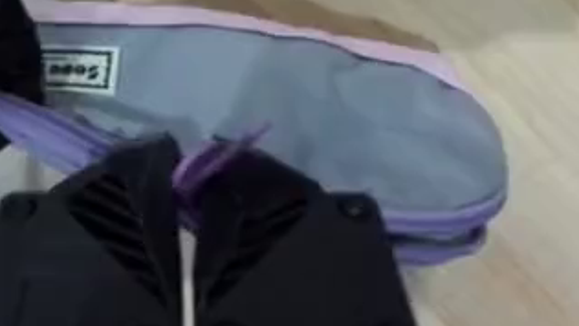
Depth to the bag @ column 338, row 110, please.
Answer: Somewhere near 9.4 in.
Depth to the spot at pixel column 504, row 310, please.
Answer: Somewhere near 13.4 in.
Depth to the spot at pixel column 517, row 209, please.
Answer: Somewhere near 12.9 in.
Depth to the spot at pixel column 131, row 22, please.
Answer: Somewhere near 10.0 in.
